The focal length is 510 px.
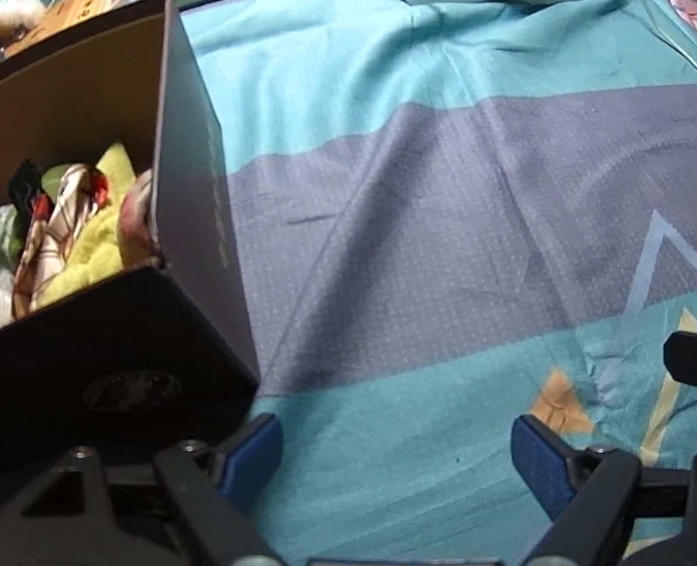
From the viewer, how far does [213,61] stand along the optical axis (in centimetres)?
37.8

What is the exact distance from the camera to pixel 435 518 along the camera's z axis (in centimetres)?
19.4

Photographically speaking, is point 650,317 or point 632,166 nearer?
point 650,317

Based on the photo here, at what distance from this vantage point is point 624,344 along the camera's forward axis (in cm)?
22.0

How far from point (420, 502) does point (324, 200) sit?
17.1cm

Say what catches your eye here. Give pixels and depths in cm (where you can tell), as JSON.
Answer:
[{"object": "dark cardboard box", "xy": [202, 176]}, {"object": "yellow-green plush", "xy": [101, 244], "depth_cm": 24.5}, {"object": "checked cloth", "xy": [53, 237], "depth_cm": 23.9}]

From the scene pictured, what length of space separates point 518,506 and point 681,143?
262 millimetres

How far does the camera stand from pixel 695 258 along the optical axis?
23.6cm

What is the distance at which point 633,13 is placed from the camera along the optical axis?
361mm

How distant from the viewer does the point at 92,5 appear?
0.476 m

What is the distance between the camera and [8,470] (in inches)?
8.78

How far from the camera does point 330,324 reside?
0.236 metres

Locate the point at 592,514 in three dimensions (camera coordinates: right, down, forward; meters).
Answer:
(0.038, 0.037, 0.067)

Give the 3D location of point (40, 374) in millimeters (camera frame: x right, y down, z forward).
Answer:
(-116, 32, 160)

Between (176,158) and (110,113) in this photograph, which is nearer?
(176,158)

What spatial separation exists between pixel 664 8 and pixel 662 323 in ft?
1.163

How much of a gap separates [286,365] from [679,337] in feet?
0.528

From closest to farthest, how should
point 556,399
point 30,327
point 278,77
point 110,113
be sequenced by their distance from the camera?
point 30,327
point 556,399
point 110,113
point 278,77
